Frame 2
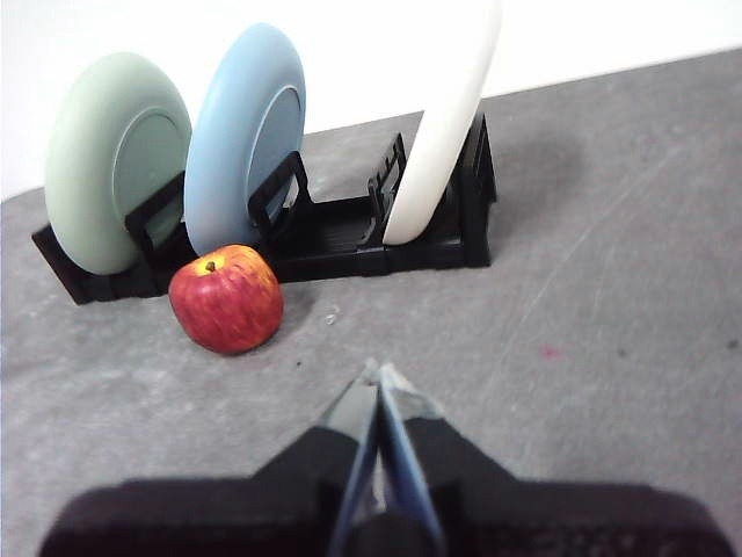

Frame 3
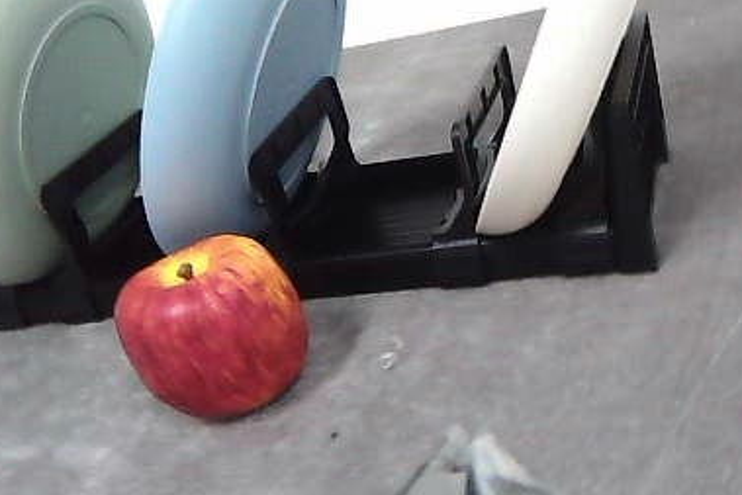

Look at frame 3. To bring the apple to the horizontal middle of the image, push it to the right.
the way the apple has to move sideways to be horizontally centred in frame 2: right.
